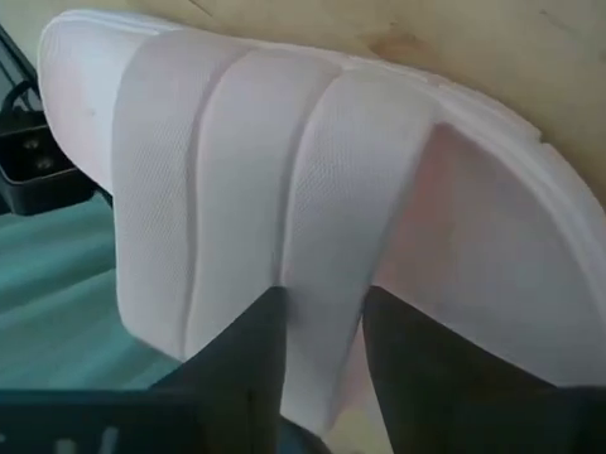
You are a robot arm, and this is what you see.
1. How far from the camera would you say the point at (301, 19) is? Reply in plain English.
The point at (301, 19) lies at roughly 5.0 inches from the camera.
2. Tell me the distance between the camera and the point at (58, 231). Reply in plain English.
From the lens, the point at (58, 231) is about 76.2 inches away.
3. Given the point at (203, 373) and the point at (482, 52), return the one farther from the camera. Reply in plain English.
For the point at (203, 373) versus the point at (482, 52), the deeper object is the point at (482, 52).
